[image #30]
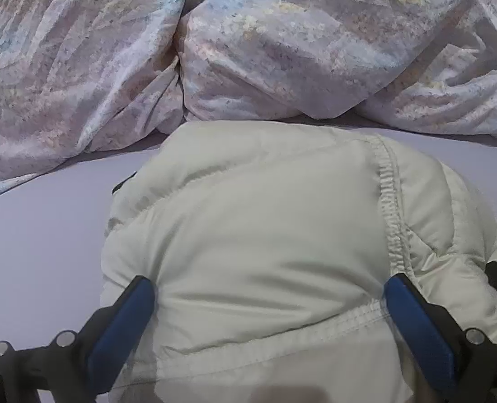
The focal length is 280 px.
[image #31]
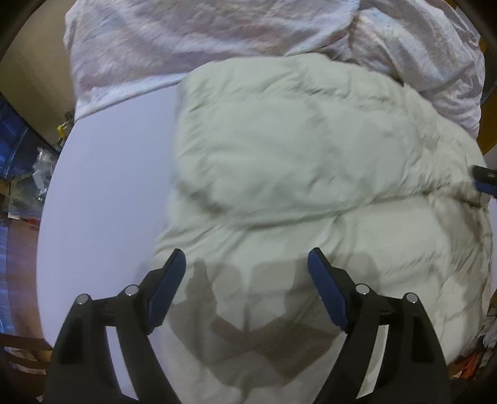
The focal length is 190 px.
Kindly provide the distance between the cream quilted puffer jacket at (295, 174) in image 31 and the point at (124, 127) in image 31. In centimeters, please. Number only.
27.8
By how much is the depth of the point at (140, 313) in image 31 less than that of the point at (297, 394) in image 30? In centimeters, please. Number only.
2.4
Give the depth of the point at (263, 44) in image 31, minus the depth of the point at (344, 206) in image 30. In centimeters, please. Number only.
11.2
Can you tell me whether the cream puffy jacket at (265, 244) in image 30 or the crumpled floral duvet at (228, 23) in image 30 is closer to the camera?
cream puffy jacket
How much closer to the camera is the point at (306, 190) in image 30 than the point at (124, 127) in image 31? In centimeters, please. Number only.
13.1
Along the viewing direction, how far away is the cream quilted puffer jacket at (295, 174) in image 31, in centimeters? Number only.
13.1
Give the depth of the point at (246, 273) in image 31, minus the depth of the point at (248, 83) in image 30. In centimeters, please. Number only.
-14.6
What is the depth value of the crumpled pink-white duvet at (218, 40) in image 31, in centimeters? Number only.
21.4
